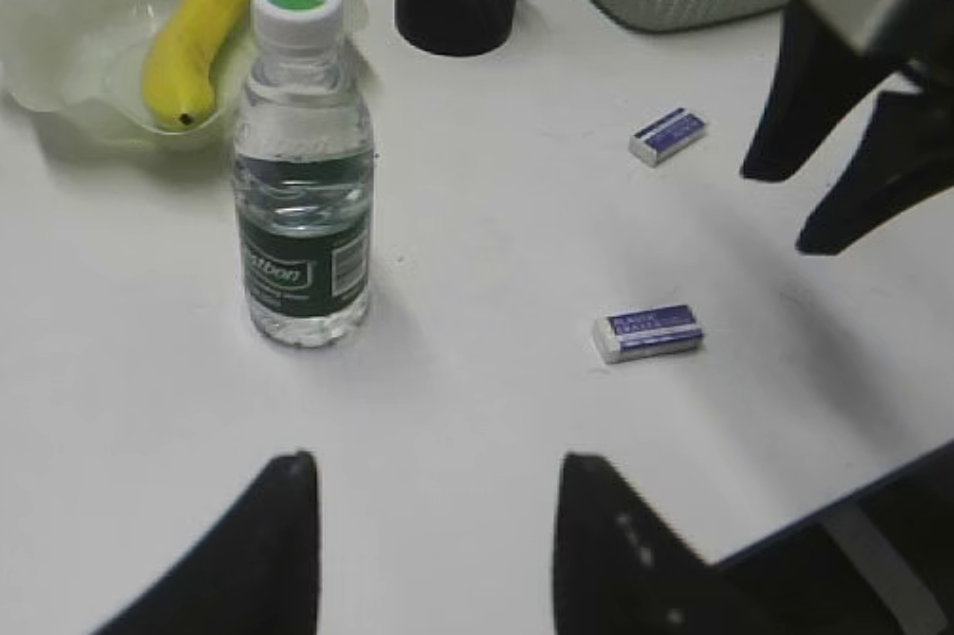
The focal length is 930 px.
If the banana at pixel (177, 88) were slid sideways to the nearer side edge of the photo, which edge would it reach, right or left?
Left.
Is the banana at pixel (177, 88)'s pixel x-coordinate less than half the image width?
Yes.
